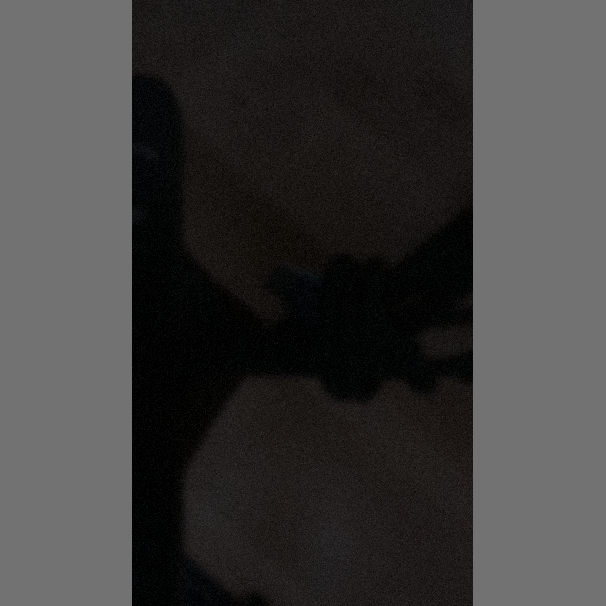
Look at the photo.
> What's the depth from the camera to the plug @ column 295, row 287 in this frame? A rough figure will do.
88 millimeters
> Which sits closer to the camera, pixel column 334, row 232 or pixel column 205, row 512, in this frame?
pixel column 334, row 232
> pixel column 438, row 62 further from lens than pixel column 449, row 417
no
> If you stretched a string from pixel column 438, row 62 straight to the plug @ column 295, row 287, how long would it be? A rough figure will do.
77 millimeters
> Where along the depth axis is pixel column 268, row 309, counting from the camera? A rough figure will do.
130 millimeters
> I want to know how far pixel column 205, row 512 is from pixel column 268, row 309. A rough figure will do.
132 millimeters
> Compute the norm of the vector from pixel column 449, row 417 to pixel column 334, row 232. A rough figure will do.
88 millimeters
